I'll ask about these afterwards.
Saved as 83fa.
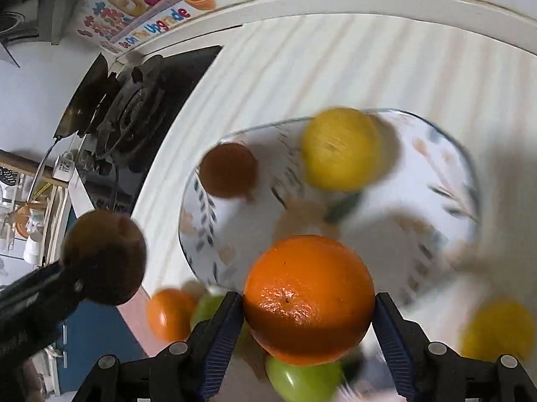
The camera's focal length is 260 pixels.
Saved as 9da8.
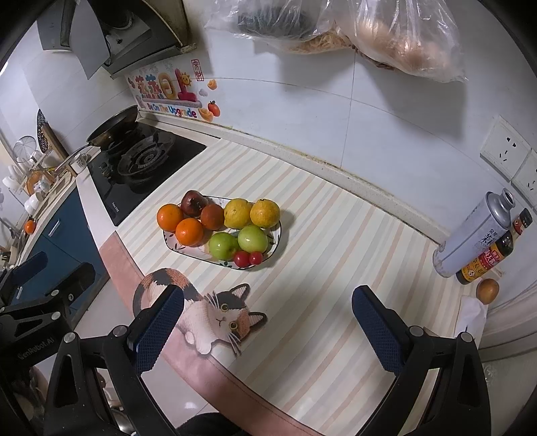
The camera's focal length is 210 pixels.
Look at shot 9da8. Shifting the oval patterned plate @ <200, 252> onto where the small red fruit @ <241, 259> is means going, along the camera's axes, 95 millimetres to the right, 7 millimetres down and 49 millimetres back.
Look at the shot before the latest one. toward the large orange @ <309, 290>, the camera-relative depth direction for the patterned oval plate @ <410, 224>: closer
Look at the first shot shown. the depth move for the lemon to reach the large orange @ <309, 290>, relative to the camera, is closer
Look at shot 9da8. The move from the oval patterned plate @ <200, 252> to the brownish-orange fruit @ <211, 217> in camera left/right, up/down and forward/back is 26 millimetres to the right, 74 millimetres up and 3 millimetres back.
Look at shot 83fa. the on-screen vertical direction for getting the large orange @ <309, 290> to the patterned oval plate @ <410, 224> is up
